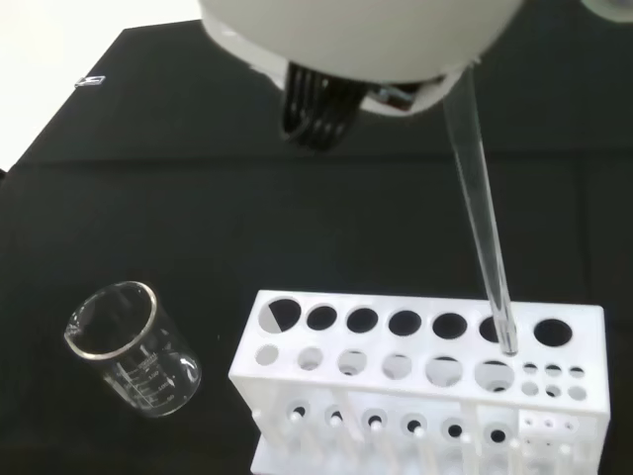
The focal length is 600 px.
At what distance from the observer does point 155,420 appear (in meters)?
0.50

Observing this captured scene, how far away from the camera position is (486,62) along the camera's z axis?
28.96 inches

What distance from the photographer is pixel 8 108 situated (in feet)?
3.07

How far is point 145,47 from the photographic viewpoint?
0.98 metres

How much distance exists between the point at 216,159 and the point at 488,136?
0.32 m

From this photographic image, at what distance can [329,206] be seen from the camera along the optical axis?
0.63 meters

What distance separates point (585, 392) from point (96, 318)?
35.7 cm

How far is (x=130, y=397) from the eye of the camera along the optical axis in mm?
480

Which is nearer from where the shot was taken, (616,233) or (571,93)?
(616,233)

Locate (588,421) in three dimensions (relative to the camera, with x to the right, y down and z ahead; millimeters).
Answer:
(160, 109, 362)

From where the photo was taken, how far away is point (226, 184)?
69.1cm

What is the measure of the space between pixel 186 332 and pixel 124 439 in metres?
0.11

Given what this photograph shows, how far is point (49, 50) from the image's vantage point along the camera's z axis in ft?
3.38

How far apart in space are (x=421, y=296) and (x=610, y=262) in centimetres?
15.6

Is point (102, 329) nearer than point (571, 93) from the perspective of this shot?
Yes

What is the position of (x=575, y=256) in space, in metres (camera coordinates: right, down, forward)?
(0.216, 0.016, 0.514)

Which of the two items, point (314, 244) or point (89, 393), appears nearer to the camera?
point (89, 393)
